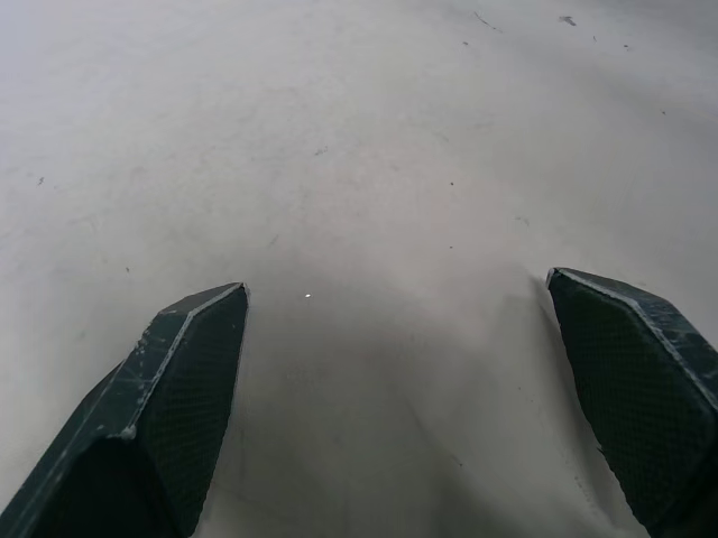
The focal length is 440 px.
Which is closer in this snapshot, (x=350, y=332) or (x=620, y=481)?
(x=620, y=481)

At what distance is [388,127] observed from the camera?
0.138 meters

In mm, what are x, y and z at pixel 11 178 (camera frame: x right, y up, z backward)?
(-99, 26, -124)

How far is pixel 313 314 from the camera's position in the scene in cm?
10.4

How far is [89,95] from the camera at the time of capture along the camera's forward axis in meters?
0.142

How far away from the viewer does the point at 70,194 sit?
122mm

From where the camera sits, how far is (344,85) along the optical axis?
148mm

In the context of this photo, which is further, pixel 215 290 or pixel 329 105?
pixel 329 105

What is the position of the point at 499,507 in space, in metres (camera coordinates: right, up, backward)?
(0.026, -0.044, -0.082)

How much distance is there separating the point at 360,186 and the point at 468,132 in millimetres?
40

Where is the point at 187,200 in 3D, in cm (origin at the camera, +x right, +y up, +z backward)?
(-4.7, 2.0, -12.2)

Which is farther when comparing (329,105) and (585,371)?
(329,105)

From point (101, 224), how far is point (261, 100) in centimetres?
6.3

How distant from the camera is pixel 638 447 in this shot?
0.225 ft

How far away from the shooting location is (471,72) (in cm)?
15.4

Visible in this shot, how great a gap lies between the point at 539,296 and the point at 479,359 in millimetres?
23

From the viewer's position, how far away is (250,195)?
123 millimetres

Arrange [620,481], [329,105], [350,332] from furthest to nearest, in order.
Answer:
[329,105], [350,332], [620,481]

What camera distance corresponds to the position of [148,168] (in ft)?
0.418

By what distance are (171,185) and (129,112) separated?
0.035 metres

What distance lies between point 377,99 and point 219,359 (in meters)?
0.102

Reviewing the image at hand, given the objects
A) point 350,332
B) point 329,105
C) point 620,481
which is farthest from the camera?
point 329,105
